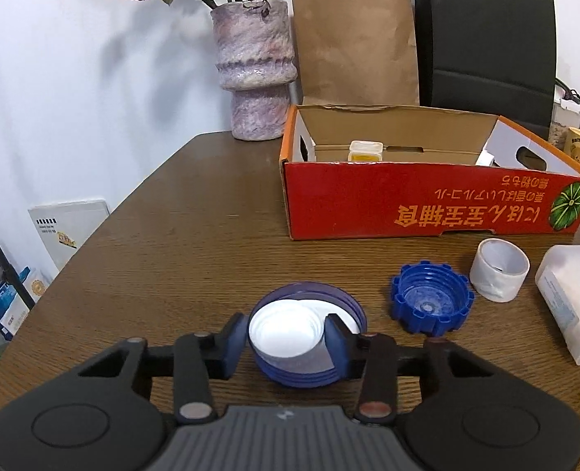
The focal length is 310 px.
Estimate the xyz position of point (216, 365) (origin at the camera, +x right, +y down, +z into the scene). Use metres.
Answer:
(-0.025, 0.043, 0.094)

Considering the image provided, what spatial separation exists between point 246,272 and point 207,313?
48 millimetres

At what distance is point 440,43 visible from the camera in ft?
1.227

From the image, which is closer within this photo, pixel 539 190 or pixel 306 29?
pixel 539 190

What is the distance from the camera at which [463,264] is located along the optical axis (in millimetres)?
223

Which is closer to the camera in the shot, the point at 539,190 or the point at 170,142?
the point at 539,190

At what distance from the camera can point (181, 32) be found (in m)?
0.507

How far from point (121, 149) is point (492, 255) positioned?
791 millimetres

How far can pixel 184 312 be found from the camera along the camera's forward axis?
20.7cm

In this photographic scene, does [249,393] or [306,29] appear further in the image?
[306,29]

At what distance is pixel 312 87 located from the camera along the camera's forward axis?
1.670ft

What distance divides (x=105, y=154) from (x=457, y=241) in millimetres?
809

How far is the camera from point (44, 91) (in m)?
0.579

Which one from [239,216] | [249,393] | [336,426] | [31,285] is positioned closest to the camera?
[336,426]

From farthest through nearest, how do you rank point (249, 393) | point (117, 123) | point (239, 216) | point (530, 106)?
point (117, 123)
point (530, 106)
point (239, 216)
point (249, 393)

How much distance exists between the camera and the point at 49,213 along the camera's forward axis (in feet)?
2.685

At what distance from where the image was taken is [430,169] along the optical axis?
0.702 feet

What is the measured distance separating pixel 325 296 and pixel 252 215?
0.147 m

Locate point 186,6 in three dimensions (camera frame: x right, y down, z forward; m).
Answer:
(-0.209, -0.472, 0.472)

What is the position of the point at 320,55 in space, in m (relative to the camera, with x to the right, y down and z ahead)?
(0.053, -0.317, 0.471)

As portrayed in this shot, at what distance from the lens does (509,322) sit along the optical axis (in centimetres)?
16.9

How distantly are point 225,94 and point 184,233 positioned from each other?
41.2 centimetres

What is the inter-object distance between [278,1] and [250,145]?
0.254 metres
